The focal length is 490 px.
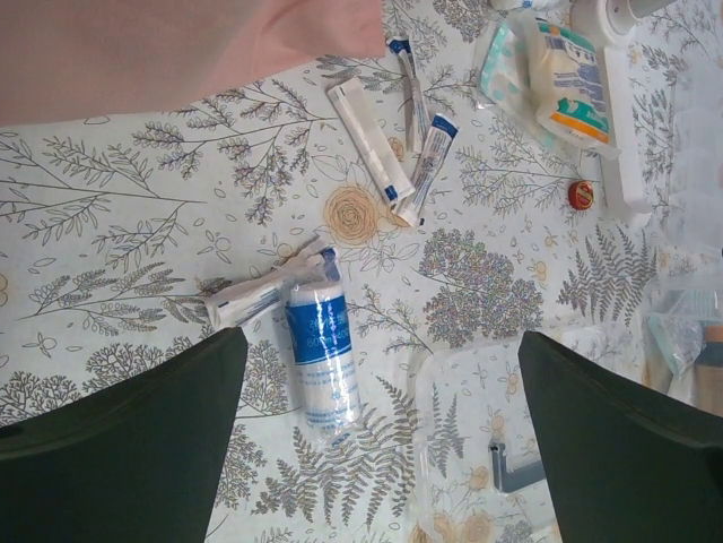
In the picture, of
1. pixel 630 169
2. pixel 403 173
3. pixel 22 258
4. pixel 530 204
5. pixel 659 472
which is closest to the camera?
pixel 659 472

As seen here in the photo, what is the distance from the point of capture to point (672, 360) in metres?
0.469

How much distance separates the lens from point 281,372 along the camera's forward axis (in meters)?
0.296

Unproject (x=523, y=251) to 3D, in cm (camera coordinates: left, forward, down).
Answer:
(-13.3, 39.1, -1.6)

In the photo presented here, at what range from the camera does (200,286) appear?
277 mm

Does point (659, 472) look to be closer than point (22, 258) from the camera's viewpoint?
Yes

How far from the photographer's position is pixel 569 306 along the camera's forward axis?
416mm

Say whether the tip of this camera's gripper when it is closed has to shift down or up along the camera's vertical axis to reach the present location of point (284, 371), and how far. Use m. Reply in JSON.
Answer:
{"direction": "down", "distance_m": 0.040}

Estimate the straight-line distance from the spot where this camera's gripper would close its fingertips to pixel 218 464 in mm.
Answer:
57

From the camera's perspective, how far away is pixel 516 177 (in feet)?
1.279

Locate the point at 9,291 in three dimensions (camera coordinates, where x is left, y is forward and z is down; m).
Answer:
(0.166, 0.238, 0.009)

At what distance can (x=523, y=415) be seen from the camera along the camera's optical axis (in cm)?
38.6

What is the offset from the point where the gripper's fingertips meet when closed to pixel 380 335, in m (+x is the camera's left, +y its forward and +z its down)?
(-0.006, 0.179, 0.023)

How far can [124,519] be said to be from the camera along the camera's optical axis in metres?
0.083

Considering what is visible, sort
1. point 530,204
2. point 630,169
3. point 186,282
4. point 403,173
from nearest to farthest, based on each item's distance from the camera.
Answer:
point 186,282 → point 403,173 → point 530,204 → point 630,169

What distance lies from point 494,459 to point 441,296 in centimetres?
13.7

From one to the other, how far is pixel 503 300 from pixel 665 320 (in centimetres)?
21.2

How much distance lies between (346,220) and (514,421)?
8.37 inches

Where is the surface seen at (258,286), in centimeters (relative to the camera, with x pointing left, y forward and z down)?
(5.7, 27.6, 0.9)

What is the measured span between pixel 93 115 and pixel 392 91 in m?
0.186

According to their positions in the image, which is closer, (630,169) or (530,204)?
(530,204)

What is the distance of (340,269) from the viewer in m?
0.313

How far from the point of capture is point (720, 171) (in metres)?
0.542

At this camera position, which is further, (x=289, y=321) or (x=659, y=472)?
(x=289, y=321)

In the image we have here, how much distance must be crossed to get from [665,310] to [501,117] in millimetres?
280

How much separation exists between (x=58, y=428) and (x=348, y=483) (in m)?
0.266

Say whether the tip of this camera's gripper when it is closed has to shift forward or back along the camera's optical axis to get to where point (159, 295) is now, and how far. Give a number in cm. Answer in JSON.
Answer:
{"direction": "forward", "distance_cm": 11.8}
